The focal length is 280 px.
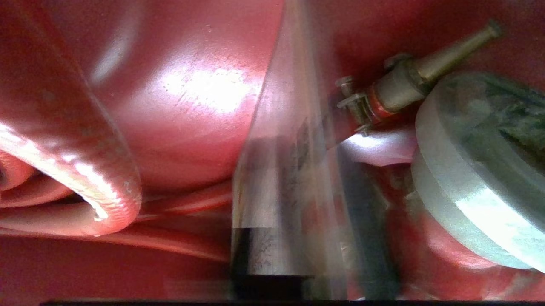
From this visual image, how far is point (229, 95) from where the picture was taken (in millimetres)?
200

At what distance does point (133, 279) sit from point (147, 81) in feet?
0.714

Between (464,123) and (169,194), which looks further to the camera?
(169,194)

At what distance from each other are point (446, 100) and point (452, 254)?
0.259ft

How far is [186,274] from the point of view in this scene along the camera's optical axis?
0.303m

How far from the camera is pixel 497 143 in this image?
10.2cm

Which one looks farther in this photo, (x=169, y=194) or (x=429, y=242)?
(x=169, y=194)

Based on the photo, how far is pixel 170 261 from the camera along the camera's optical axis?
30.1 cm

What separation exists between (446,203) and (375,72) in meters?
0.088

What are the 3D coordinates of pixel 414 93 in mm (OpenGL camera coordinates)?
(70, 30, -137)

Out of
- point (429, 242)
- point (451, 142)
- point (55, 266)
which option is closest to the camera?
point (451, 142)

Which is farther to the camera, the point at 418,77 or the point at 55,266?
the point at 55,266

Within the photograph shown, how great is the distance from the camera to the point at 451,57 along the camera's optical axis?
12.6 centimetres

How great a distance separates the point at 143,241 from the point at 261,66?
0.756 ft

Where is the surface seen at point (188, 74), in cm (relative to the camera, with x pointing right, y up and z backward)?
(-5.7, 5.3, -18.3)

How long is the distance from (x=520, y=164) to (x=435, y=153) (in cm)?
2.7

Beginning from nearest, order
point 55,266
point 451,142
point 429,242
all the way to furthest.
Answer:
1. point 451,142
2. point 429,242
3. point 55,266

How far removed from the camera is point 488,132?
0.341 ft

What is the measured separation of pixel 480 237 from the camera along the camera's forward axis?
0.111m

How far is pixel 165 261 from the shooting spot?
30.1 cm

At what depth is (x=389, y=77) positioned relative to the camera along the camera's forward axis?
14.3 cm

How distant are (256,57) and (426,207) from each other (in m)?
0.126

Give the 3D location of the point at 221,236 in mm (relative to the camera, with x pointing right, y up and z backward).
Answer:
(-59, -93, -307)
